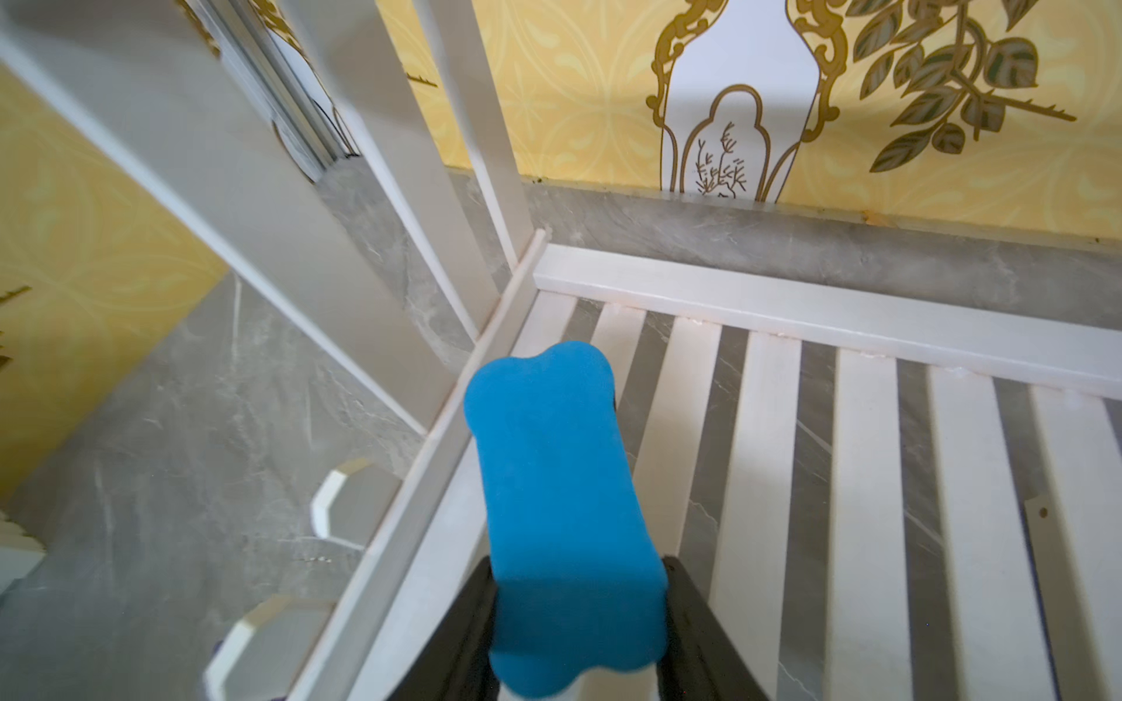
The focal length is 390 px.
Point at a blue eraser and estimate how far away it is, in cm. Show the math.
Location: (578, 571)
Opposite edges: (488, 526), (640, 511)
Apparent span = sqrt((640 - 488)^2 + (526 - 511)^2) = 153 px
True span: about 3.3 cm
Depth = focal length * true span / apparent span = 390 * 3.3 / 153 = 8.4 cm
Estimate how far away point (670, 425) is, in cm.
14.7
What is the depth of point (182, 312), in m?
0.459
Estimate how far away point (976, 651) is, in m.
0.104
